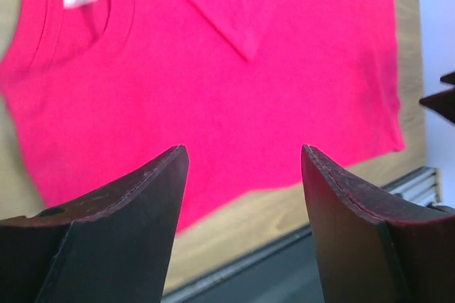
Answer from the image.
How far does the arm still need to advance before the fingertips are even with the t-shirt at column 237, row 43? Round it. 21 centimeters
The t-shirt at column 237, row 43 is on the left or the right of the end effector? left
